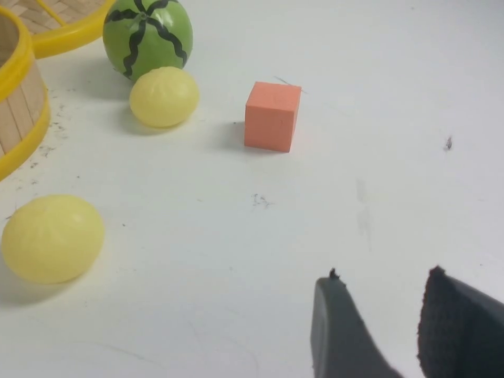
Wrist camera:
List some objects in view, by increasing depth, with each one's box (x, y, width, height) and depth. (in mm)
1. yellow ball: [1, 195, 103, 89], 250 mm
2. orange cube: [244, 82, 57, 70], 322 mm
3. yellow ball: [130, 67, 70, 61], 351 mm
4. green striped watermelon: [102, 0, 91, 81], 368 mm

